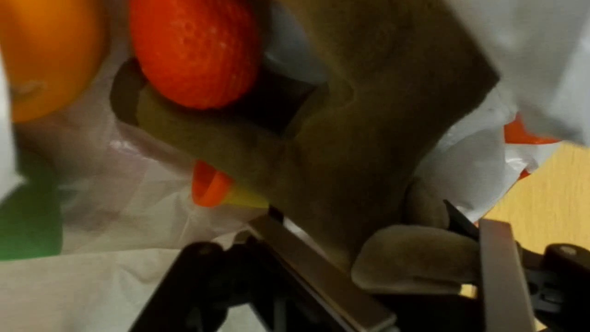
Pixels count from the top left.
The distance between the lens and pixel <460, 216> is 14.4 cm.
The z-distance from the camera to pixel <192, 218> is 21.1 cm.
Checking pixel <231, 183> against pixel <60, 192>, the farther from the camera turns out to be pixel <60, 192>.
